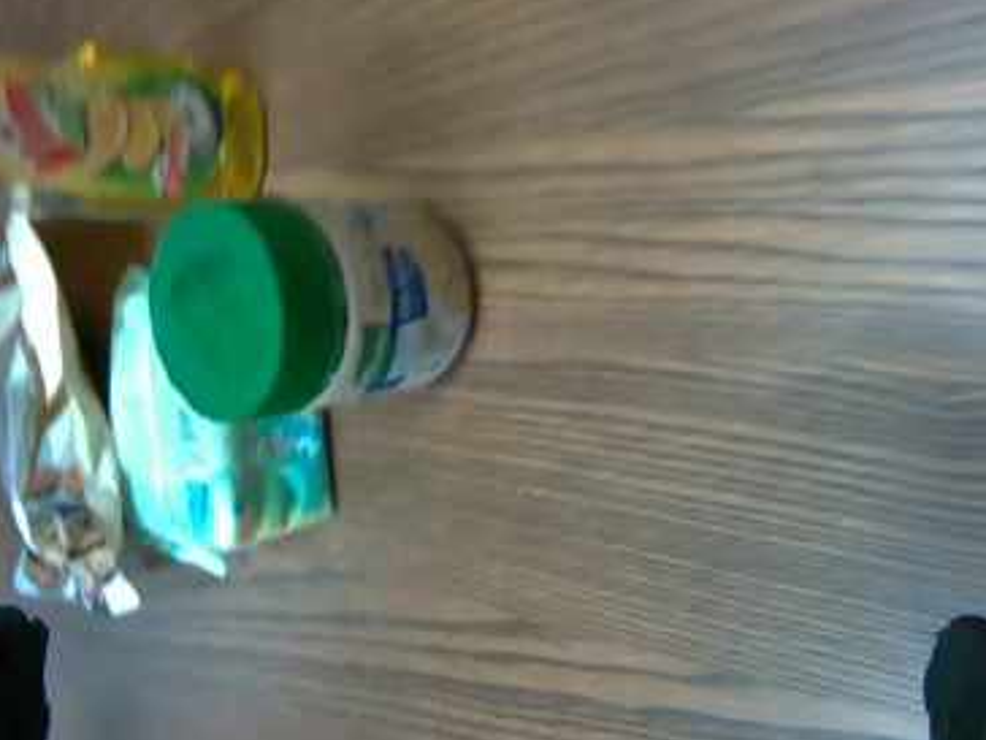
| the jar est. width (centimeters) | 5.9 |
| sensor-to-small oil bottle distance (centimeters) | 30.6 |
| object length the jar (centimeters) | 10.0 |
